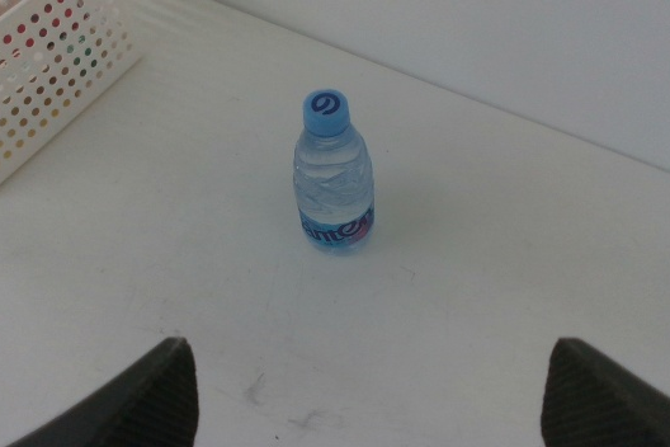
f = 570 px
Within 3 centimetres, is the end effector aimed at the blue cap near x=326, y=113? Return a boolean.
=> true
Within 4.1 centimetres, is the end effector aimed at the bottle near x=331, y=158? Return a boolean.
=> true
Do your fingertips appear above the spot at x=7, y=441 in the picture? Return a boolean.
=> True.
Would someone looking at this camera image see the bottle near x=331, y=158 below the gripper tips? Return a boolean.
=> False.
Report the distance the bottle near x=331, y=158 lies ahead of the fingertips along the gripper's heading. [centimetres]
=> About 29.1 centimetres along the axis.
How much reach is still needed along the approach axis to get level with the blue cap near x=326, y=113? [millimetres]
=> Roughly 274 millimetres ahead of the tips.
